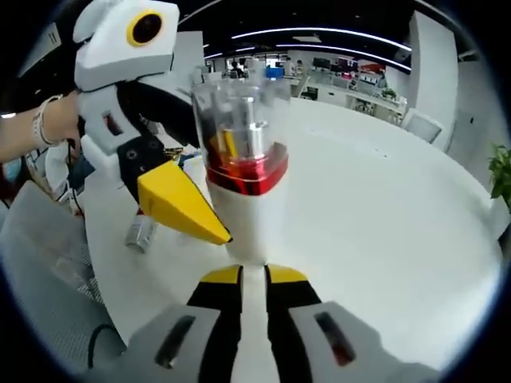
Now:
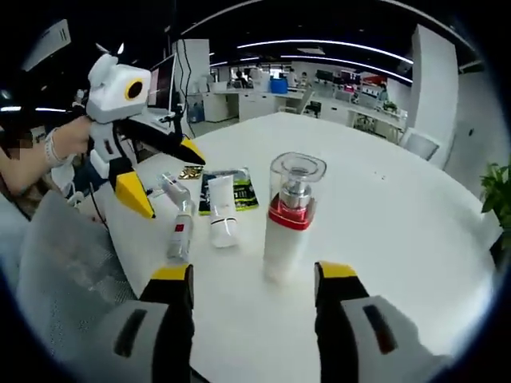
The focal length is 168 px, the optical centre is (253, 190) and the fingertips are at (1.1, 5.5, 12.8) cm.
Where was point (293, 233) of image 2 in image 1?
[249, 201]
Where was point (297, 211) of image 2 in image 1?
[249, 159]
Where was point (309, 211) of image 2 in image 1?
[273, 161]
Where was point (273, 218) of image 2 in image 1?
[215, 180]
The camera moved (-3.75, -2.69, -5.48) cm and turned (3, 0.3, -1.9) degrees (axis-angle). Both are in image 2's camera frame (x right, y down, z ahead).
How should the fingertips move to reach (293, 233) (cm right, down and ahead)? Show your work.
Match in image 1: (249, 201)
Lens distortion: small
Corrected for the turn = (249, 201) rotated by (-3, -0.3, 1.9) degrees = (248, 210)
Disparity in x = 248 - 293 = -45 px
Pixels from centre = 248 - 253 = -5 px
Depth = (focal length * move right - pixels from centre * move ahead) / disparity = (168 * (-3.75) - (-5) * (-5.48)) / (-45) = (-630 - 27.4) / (-45) = -657.4 / (-45) = 14.6 cm
Right of the camera ~ 3.6 cm
Down from the camera ~ 3.9 cm
From the fingertips = (right, down, depth) - fingertips = (3.6, 3.9, 14.6) - (1.1, 5.5, 12.8) = (2.5, -1.6, 1.8) cm
Is that point where the fingertips would close? no
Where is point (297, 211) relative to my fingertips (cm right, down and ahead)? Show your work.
Match in image 1: (249, 159)
Lens distortion: small
Corrected for the turn = (249, 159) rotated by (-3, -0.3, 1.9) degrees = (249, 168)
Disparity in x = 249 - 297 = -48 px
Pixels from centre = 249 - 253 = -4 px
Depth = (focal length * move right - pixels from centre * move ahead) / disparity = (168 * (-3.75) - (-4) * (-5.48)) / (-48) = (-630 - 21.92) / (-48) = -651.92 / (-48) = 13.6 cm
Right of the camera = (x - centre x) * depth / focal length = (297 - 253) * 13.6 / 168 = 3.6 cm
Down from the camera = (y - centre y) * depth / focal length = (211 - 190) * 13.6 / 168 = 1.7 cm
From the fingertips = (right, down, depth) - fingertips = (3.6, 1.7, 13.6) - (1.1, 5.5, 12.8) = (2.5, -3.8, 0.8) cm
Is that point where the fingertips would close? no
